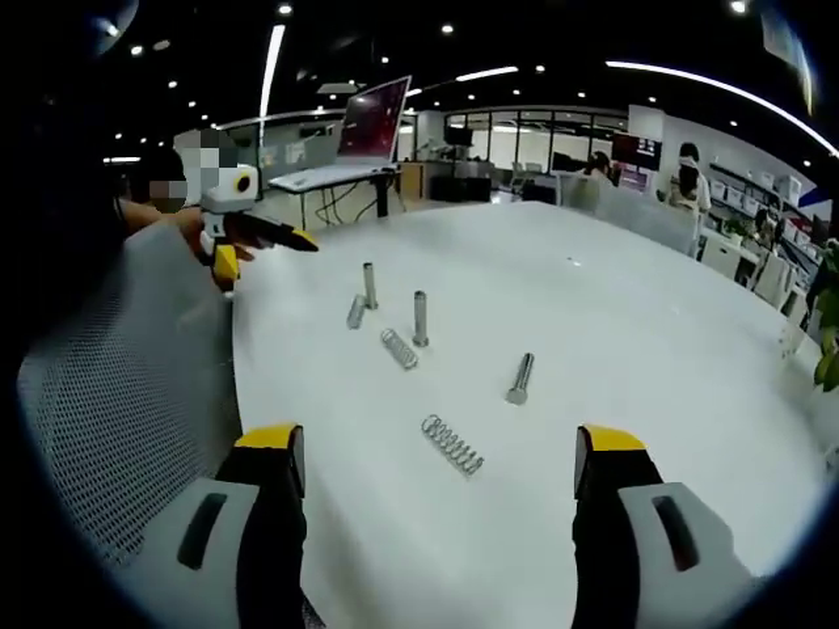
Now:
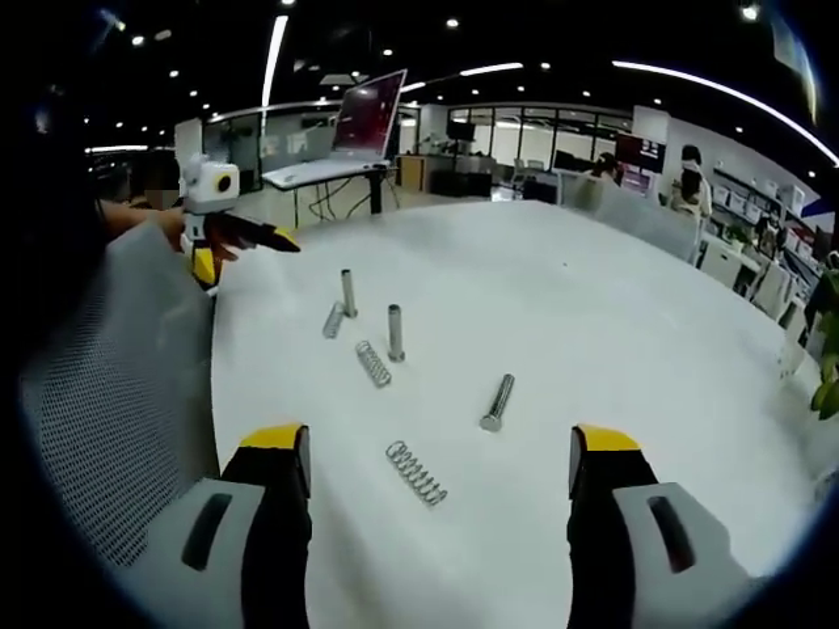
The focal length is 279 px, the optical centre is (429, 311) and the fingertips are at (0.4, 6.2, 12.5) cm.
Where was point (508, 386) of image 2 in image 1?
[529, 364]
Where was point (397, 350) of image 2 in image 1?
[422, 336]
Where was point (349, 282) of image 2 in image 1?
[371, 275]
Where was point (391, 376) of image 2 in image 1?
[417, 359]
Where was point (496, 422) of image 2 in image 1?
[522, 393]
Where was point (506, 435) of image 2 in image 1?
[530, 407]
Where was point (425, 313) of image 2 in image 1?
[444, 303]
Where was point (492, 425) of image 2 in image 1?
[517, 397]
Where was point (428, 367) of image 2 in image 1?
[451, 351]
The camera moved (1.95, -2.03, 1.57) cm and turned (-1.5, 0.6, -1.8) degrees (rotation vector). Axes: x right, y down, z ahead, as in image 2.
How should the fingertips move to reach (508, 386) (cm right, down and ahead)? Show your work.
In image 1: (529, 364)
Lens distortion: small
With the camera's turn undone = (529, 364) rotated by (1.5, -0.6, 1.8) degrees = (524, 359)
Shift in y = 359 - 386 = -27 px
Pixels from centre = 359 - 311 = 48 px
Depth = (focal length * move down - pixels from centre * move ahead) / shift = (279 * (-2.03) - 48 * 1.57) / (-27) = (-566.37 - 75.36) / (-27) = -641.73 / (-27) = 23.8 cm
Right of the camera: about 7.1 cm
Down from the camera: about 6.8 cm
From the fingertips = (right, down, depth) - fingertips = (7.1, 6.8, 23.8) - (0.4, 6.2, 12.5) = (6.7, 0.6, 11.3) cm
Between the fingers? no
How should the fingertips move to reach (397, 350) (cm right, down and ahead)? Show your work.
In image 1: (422, 336)
Lens distortion: small
With the camera's turn undone = (422, 336) rotated by (1.5, -0.6, 1.8) degrees = (418, 328)
Shift in y = 328 - 350 = -22 px
Pixels from centre = 328 - 311 = 17 px
Depth = (focal length * move down - pixels from centre * move ahead) / shift = (279 * (-2.03) - 17 * 1.57) / (-22) = (-566.37 - 26.69) / (-22) = -593.06 / (-22) = 27.0 cm
Right of the camera = (x - centre x) * depth / focal length = (397 - 429) * 27.0 / 279 = -3.1 cm
Down from the camera = (y - centre y) * depth / focal length = (350 - 311) * 27.0 / 279 = 3.8 cm
From the fingertips = (right, down, depth) - fingertips = (-3.1, 3.8, 27.0) - (0.4, 6.2, 12.5) = (-3.5, -2.4, 14.5) cm
Between the fingers? no
